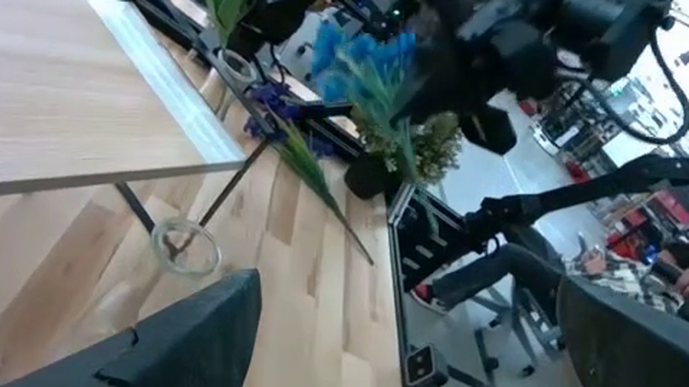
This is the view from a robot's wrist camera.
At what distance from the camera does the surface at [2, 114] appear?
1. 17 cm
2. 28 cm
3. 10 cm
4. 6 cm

2.

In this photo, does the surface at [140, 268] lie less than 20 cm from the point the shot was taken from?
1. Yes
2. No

2.

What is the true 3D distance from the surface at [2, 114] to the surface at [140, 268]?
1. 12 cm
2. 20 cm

2.

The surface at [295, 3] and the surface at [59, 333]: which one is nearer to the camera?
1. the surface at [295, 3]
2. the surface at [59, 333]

2.

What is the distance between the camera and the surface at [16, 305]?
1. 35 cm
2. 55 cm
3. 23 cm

1.

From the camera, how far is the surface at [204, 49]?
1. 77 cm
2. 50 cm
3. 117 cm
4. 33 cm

1.

